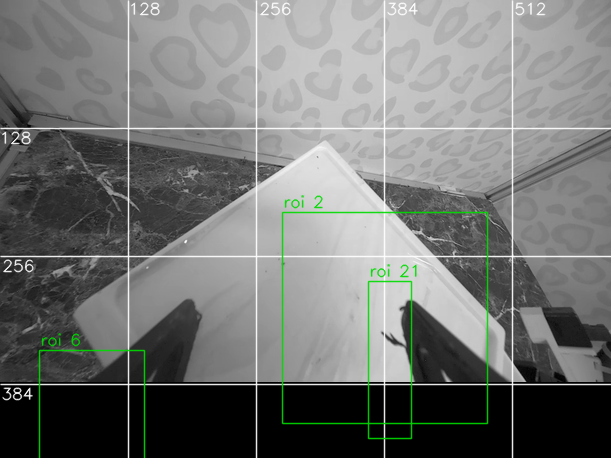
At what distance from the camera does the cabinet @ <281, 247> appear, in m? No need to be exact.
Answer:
0.13 metres
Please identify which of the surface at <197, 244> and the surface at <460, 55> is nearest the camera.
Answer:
the surface at <197, 244>
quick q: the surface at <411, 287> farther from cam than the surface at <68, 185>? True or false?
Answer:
false
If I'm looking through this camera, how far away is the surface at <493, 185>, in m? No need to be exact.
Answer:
0.70 metres
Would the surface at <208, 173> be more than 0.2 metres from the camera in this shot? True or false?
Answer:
true
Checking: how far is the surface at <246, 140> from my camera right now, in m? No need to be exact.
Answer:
0.44 metres
